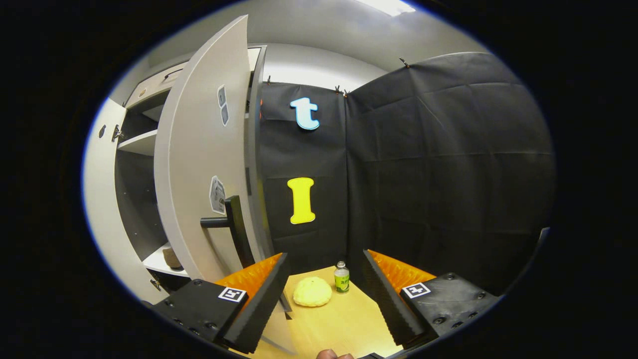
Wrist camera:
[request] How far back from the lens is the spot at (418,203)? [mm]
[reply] Roughly 666 mm
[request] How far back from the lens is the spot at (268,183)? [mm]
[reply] Roughly 925 mm
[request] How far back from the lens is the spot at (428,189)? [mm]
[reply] Roughly 612 mm
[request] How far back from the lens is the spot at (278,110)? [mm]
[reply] Roughly 931 mm
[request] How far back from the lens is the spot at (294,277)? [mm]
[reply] Roughly 821 mm
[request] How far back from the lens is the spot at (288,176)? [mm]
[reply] Roughly 978 mm
